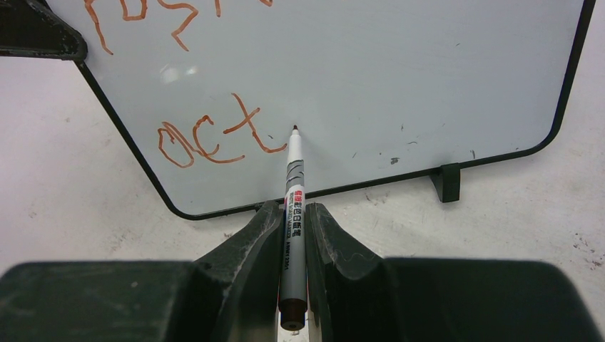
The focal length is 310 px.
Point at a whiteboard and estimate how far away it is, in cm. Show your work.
Pixel: (414, 83)
Edge pixels: (106, 109), (556, 109)
Size in the image = 556 − 106 = 450 px
Actual size ≈ 30.1 cm
Depth = focal length × actual size ÷ size in the image = 310 × 30.1 ÷ 450 = 20.7 cm
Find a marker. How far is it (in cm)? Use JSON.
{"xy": [292, 281], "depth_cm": 10.4}
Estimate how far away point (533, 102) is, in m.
0.201
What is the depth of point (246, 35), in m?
0.179
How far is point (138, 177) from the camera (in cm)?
31.8
